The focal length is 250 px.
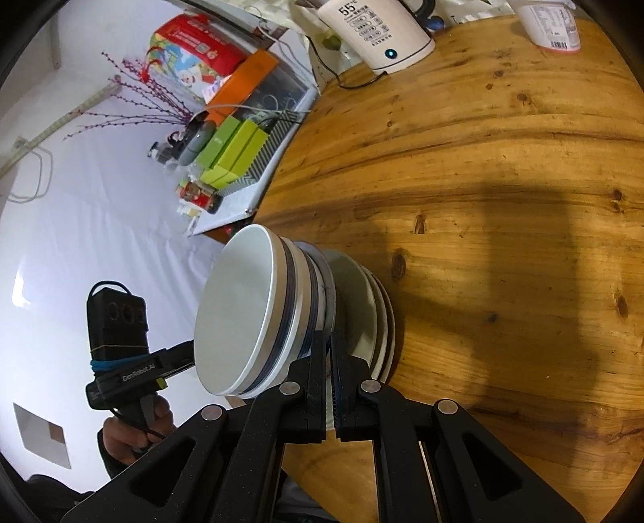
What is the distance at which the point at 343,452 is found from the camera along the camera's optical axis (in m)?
0.156

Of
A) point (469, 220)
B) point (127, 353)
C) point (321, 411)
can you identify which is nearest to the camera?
point (321, 411)

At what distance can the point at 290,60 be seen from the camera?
54.8 centimetres

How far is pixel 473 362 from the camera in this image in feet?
0.402

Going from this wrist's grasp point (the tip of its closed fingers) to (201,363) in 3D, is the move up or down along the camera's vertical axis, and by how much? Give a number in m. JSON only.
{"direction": "down", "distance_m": 0.028}

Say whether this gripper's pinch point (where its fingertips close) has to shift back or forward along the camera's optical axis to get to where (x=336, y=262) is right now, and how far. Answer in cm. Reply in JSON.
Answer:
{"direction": "forward", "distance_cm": 5.9}

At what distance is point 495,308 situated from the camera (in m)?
0.124

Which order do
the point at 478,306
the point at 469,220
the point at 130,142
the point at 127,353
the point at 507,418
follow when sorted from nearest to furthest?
the point at 507,418, the point at 478,306, the point at 469,220, the point at 127,353, the point at 130,142

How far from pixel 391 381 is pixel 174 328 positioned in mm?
1208

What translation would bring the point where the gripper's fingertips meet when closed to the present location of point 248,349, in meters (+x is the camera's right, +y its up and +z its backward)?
(-0.052, -0.017, -0.033)

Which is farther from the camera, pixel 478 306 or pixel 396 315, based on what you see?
pixel 396 315

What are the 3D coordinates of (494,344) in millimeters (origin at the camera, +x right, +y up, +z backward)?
(103, -43, -117)

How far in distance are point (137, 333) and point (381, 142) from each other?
1.176 feet

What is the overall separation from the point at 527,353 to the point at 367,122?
0.335m

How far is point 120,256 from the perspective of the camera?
86.0cm

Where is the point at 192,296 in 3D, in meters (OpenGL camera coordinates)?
(-0.637, -0.117, -1.109)

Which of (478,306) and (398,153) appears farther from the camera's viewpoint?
(398,153)

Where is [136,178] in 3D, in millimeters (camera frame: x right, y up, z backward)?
(-859, 442, -851)

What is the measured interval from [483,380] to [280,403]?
0.119 metres

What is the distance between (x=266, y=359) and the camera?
113mm

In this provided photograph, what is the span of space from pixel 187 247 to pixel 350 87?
3.322ft

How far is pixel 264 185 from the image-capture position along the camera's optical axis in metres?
0.535

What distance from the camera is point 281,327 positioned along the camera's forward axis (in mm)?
116

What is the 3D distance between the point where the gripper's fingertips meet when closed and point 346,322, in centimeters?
3.5

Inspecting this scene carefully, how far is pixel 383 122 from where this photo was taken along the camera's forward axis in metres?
0.276

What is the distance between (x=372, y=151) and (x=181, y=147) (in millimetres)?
546

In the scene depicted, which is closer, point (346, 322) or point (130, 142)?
point (346, 322)
